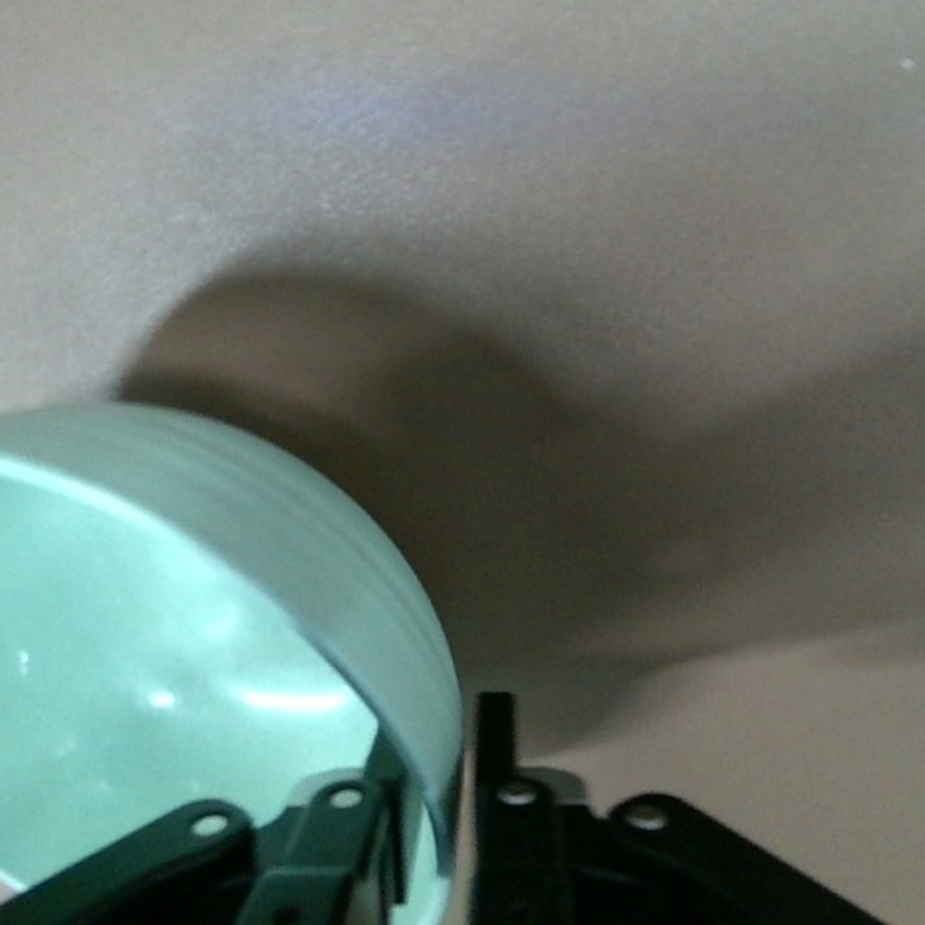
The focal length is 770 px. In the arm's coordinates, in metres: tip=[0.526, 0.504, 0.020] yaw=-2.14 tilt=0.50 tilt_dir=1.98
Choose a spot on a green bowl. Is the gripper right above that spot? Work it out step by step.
Green bowl: pixel (132, 616)
Spot straight below the gripper: (474, 674)
Gap right in the picture ≈ -0.080 m
Gap up in the picture ≈ 0.010 m
Picture right, in the arm's axes = (cos(yaw), sin(yaw)) = (cos(-2.14), sin(-2.14)) = (-0.539, -0.842)
Picture up, in the arm's axes = (-sin(yaw), cos(yaw)) = (0.842, -0.539)
Move = gap right * picture right + gap up * picture up = -0.080 * (-0.539, -0.842) + 0.010 * (0.842, -0.539) = (0.052, 0.062) m
Target = tip + move = (0.526, 0.504) + (0.052, 0.062) = (0.578, 0.566) m
Distance to move = sqrt(0.052^2 + 0.062^2) = 0.081 m
Lined up (within 0.02 m)? 0.081 >= 0.02, so no
